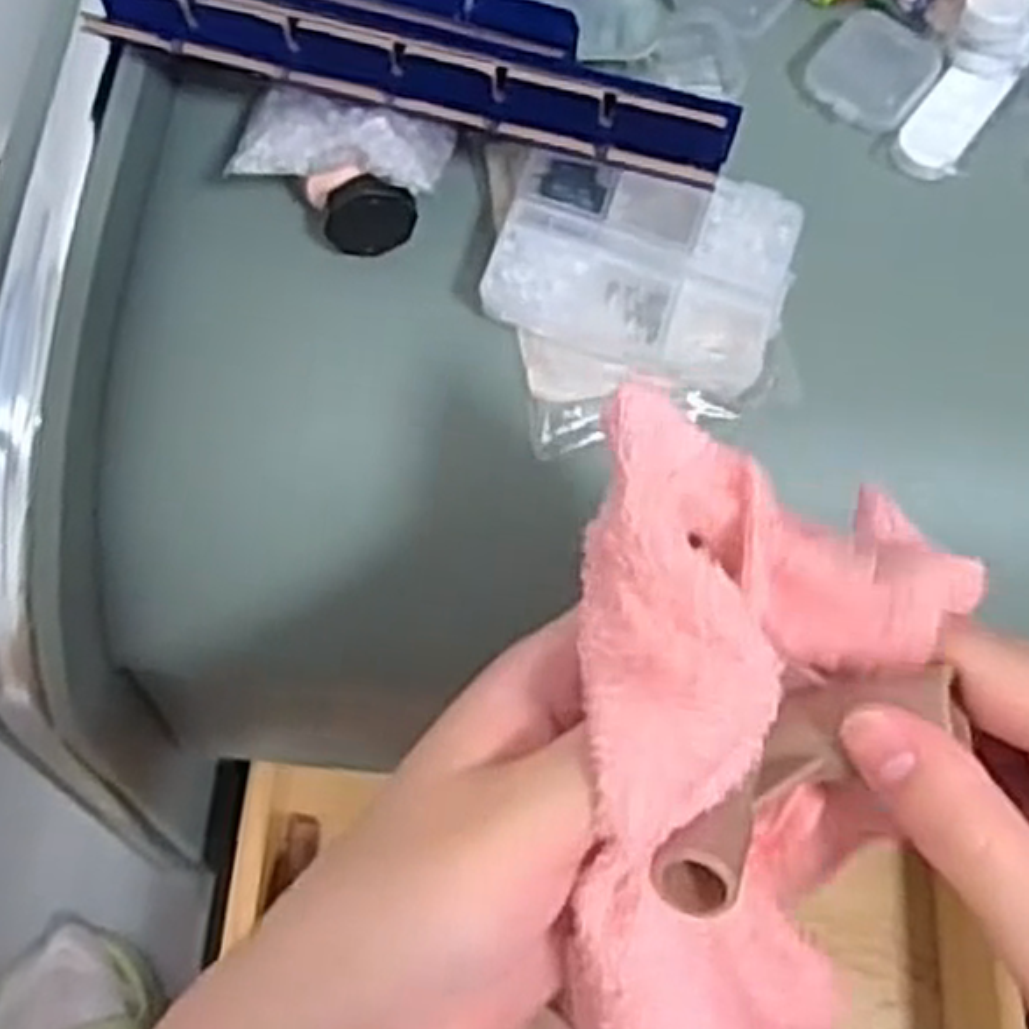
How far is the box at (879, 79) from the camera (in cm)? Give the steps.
Opposite edges: (901, 21), (836, 119)
Physical size ≈ 3.8 cm
Size in pixels = sqrt((901 - 836)^2 + (119 - 21)^2) = 118 px
Focal length ≈ 1320 px
Depth = focal length * physical size / size in pixels = 1320 * 3.8 / 118 = 42.5 cm
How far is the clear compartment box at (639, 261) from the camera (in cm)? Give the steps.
Opposite edges: (480, 280), (792, 280)
Physical size ≈ 9.0 cm
Size in pixels = 792 - 480 = 312 px
Depth = focal length * physical size / size in pixels = 1320 * 9.0 / 312 = 38.1 cm
